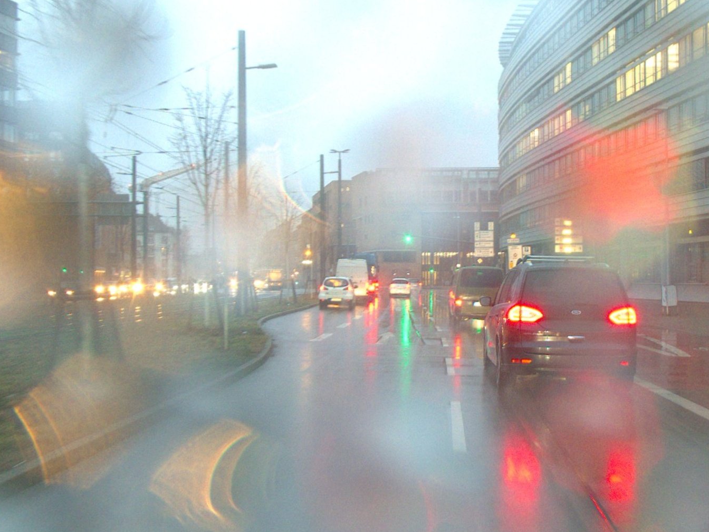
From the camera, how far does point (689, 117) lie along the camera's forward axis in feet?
149

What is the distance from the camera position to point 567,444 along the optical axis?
10.6 metres

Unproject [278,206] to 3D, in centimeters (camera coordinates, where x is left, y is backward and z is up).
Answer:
(391, -4412, 296)

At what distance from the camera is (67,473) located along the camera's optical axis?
638cm

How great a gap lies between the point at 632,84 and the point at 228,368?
155 feet

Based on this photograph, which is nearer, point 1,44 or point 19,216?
point 1,44

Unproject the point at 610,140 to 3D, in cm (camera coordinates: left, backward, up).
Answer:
(-1650, -5467, 772)

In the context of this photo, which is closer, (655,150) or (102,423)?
(102,423)

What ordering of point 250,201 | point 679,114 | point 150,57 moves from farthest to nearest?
1. point 679,114
2. point 250,201
3. point 150,57

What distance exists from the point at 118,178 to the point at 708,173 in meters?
39.3

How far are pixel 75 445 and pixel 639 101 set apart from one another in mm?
52434

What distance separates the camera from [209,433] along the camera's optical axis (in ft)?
26.2

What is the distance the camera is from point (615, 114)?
54419mm

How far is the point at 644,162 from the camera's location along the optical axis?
178ft

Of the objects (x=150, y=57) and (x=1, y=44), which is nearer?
(x=1, y=44)

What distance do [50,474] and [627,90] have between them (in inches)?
2094

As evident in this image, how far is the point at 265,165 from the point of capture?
33289 mm

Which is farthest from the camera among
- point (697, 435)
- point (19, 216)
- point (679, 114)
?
point (19, 216)

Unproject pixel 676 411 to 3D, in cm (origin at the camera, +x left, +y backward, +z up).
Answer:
(-392, -1031, -169)

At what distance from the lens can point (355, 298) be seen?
139 ft

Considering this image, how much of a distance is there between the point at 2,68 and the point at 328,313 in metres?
32.2

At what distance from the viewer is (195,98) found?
69.6 feet

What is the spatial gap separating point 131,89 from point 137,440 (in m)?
5.04
